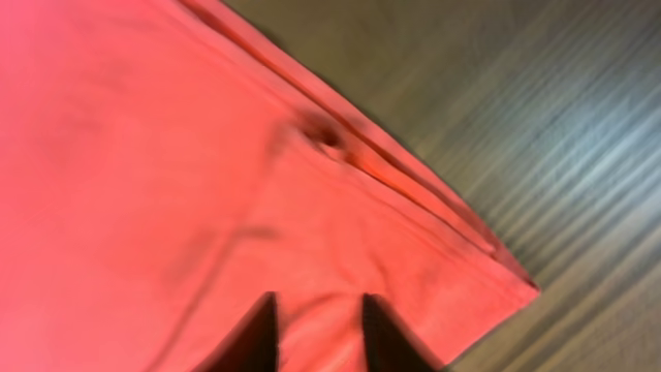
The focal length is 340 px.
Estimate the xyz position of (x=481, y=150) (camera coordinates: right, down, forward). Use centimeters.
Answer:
(8.2, -1.8, 17.7)

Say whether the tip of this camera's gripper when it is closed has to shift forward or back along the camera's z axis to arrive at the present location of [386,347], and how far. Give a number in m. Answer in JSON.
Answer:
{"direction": "back", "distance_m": 0.031}

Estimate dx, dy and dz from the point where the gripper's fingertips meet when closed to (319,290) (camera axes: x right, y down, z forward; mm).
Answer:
(-4, 27, 102)

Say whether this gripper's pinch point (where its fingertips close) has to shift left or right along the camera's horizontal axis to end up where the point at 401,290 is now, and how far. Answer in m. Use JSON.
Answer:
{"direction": "right", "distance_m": 0.043}

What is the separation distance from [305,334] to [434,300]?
0.079m

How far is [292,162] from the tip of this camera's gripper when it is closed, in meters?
0.103

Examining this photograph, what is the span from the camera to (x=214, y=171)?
188 millimetres

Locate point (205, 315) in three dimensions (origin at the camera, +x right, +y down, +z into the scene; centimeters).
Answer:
(-7.5, 8.0, 20.5)

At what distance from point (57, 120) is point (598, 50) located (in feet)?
0.955

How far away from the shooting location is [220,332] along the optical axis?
0.676 ft

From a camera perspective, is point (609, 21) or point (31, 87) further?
point (31, 87)

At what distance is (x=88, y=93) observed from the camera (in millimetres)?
185

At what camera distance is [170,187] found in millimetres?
192

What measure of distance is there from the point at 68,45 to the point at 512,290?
27.6cm

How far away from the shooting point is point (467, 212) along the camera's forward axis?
18.3 cm

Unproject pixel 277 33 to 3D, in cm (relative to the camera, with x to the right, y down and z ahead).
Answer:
(-2.6, -7.9, 17.3)

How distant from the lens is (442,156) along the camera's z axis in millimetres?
179

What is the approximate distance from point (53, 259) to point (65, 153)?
0.224 feet

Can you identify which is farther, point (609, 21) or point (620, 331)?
point (620, 331)

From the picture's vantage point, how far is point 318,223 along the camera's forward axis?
190 millimetres

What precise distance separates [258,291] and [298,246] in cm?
3.8

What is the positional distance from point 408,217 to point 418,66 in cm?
7.9

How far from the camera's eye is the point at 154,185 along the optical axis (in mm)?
192

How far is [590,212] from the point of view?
179 millimetres
